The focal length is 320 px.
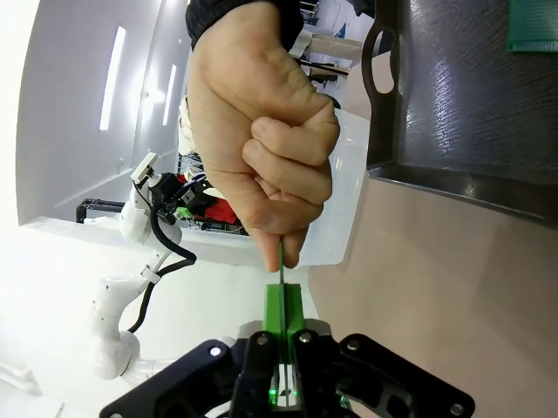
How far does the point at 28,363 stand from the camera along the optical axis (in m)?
1.906

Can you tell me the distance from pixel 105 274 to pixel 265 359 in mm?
1964

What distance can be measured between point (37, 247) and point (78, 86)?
1.388 metres

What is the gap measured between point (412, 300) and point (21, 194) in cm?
234.6

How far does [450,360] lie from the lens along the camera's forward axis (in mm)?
271

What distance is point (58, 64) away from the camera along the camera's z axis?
1.730 m

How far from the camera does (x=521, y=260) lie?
0.207 meters

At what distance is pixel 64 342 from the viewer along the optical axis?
1.849m

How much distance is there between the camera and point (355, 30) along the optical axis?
3.353 m

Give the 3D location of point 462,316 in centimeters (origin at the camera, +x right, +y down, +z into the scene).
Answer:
(18.4, 10.1, 27.1)

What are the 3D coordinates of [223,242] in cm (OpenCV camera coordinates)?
(-39.4, 17.9, 218.1)

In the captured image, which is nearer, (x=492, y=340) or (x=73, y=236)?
(x=492, y=340)

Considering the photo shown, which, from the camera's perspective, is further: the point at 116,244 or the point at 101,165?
the point at 101,165

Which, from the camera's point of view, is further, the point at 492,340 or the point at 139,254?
the point at 139,254

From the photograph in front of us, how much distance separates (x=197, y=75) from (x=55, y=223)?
7.528ft

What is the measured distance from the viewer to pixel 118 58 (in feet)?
8.939

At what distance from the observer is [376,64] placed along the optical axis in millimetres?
569
